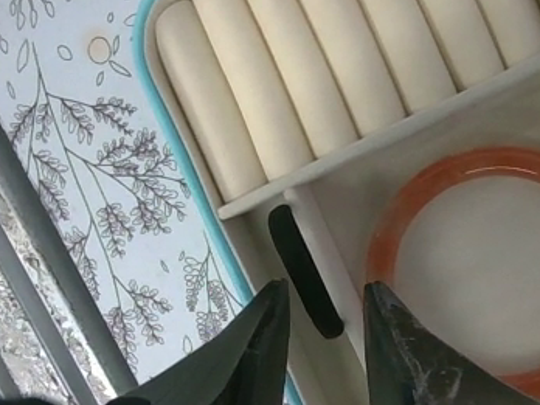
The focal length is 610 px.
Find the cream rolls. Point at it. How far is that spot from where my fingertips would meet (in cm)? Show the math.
Where the fingertips would meet: pixel (327, 292), depth ≈ 14.9 cm
Cream rolls: pixel (340, 10), depth ≈ 16.0 cm
Forward = object depth - fingertip depth = 16.0 - 14.9 = 1.1 cm
Right of the fingertips ≈ 0.4 cm
Down from the fingertips ≈ -7.3 cm
Total distance = sqrt(forward^2 + right^2 + down^2) = sqrt(1.1^2 + 0.4^2 + (-7.3)^2) = 7.4 cm
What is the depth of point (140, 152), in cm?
20.9
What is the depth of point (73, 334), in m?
0.225
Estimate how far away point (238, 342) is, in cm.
10.1
